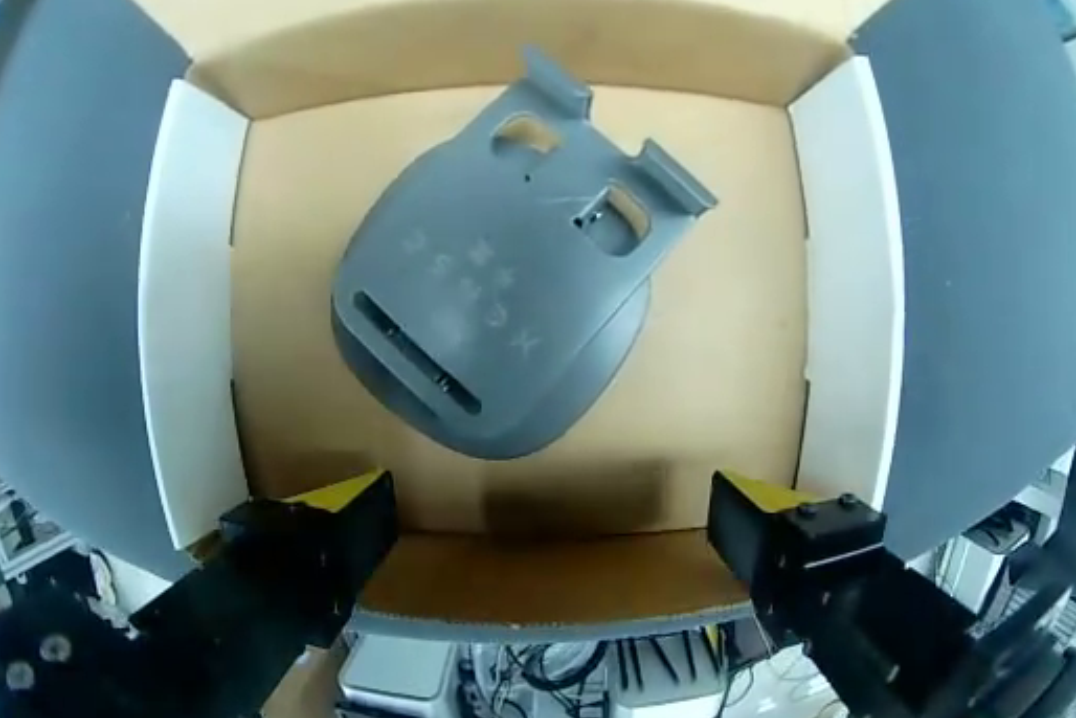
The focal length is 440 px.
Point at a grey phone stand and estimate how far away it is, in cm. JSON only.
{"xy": [492, 315], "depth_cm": 10.4}
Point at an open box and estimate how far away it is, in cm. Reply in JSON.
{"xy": [199, 335], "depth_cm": 10.7}
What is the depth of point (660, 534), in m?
0.129
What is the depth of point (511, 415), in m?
0.106
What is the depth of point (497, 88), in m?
0.120
